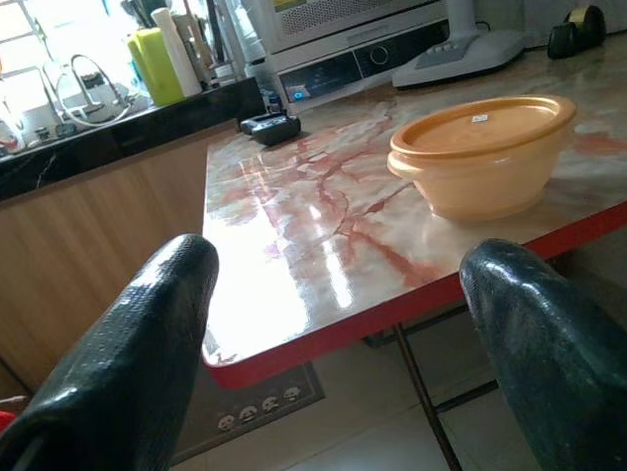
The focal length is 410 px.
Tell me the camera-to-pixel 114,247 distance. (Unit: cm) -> approximately 109.7cm
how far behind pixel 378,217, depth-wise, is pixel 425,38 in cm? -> approximately 58.2cm
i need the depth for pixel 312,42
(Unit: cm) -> approximately 88.2cm
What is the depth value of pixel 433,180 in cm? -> approximately 28.3cm
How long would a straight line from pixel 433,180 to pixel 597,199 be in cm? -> approximately 10.9cm
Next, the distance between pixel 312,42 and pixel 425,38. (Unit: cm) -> approximately 26.8cm
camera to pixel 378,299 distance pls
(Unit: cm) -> approximately 24.9cm
